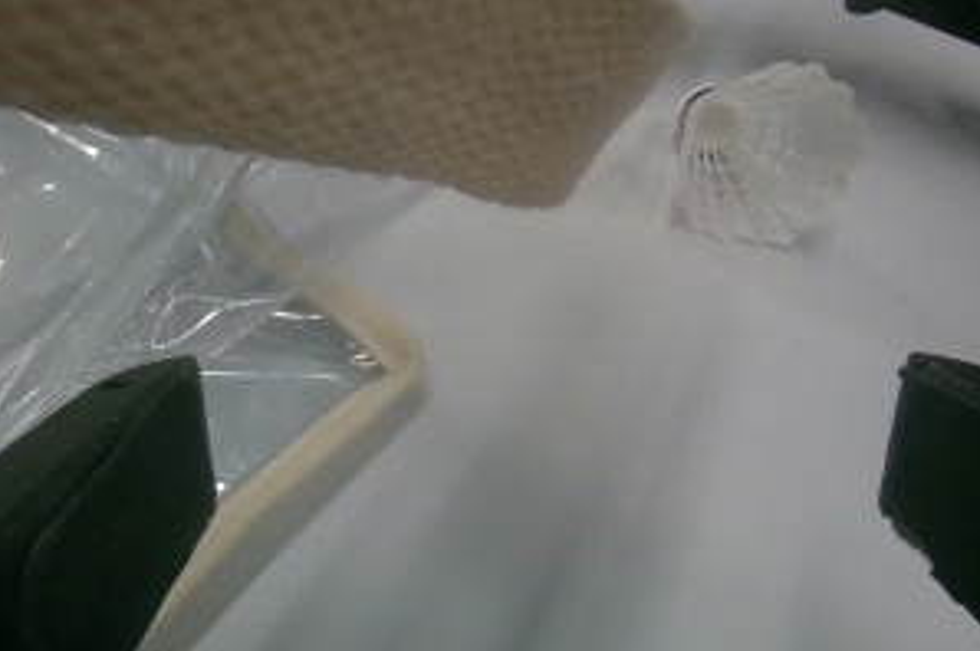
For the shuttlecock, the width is 7.0 cm.
